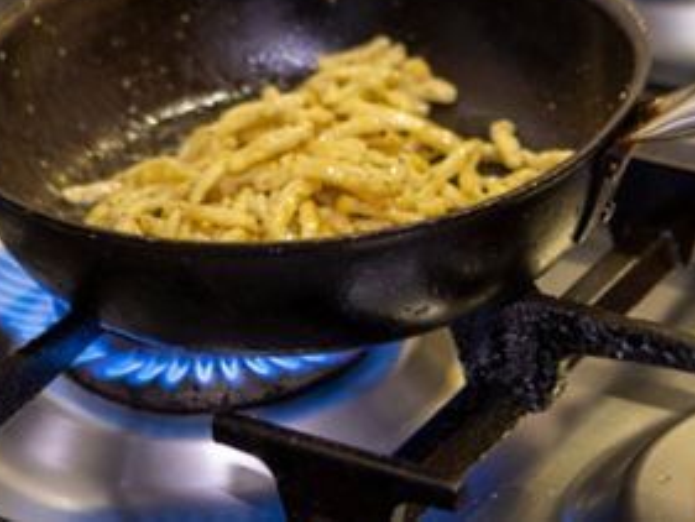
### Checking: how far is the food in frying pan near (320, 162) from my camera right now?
1.49 m

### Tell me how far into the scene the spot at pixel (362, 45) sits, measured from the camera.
1.61 m

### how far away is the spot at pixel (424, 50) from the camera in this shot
1.61 m

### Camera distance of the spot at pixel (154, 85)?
1.59 m

